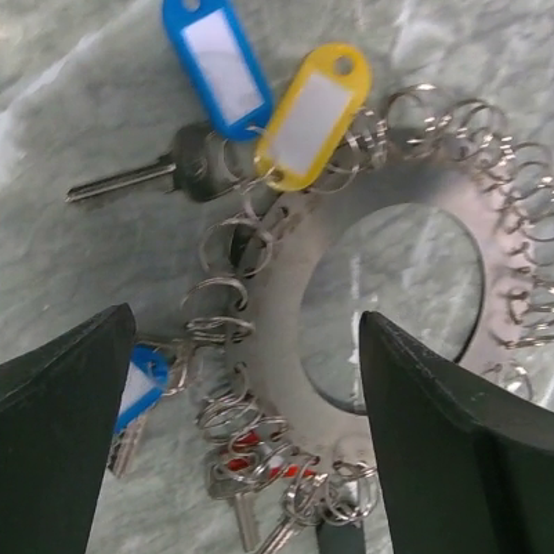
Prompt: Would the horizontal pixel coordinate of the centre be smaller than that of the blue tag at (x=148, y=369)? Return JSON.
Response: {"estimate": "no"}

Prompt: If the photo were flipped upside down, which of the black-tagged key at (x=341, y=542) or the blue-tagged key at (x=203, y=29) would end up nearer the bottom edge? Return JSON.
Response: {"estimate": "the blue-tagged key"}

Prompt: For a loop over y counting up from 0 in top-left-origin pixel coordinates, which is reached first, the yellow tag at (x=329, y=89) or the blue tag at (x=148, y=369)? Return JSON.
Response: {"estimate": "the yellow tag"}

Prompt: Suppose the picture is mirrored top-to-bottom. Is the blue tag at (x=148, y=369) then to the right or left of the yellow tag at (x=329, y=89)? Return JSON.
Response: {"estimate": "left"}

